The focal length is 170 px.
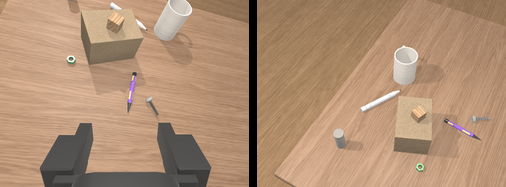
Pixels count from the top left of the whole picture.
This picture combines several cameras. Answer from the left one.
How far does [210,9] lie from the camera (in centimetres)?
220.2

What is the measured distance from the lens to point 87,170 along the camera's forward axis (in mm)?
348

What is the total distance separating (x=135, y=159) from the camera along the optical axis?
1.248 ft

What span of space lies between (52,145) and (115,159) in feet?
0.461

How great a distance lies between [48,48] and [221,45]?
58.3 cm

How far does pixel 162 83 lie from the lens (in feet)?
1.576

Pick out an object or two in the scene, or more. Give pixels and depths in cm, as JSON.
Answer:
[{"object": "box", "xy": [107, 40], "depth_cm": 37.9}, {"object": "nut", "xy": [71, 57], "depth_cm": 43.5}, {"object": "mug", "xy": [172, 19], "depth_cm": 47.2}, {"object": "cube", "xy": [115, 22], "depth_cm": 36.7}, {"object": "marker", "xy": [131, 90], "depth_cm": 43.3}, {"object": "bolt", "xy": [152, 105], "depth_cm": 43.1}]

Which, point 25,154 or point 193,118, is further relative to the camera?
point 193,118

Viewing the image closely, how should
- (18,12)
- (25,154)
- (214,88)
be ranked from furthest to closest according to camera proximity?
1. (214,88)
2. (18,12)
3. (25,154)

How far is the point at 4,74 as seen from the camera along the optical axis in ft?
1.258

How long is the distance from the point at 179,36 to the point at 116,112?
35.7 centimetres

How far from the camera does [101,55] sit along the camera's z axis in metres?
0.423

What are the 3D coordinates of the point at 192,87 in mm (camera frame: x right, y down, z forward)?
(205, -17, 500)

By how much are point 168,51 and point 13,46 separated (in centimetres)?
43.8

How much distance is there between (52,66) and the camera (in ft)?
1.373

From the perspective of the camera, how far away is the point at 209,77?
53.1cm

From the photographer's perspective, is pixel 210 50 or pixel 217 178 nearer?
pixel 217 178

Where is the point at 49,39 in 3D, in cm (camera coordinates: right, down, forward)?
(-20.2, -14.5, 44.7)
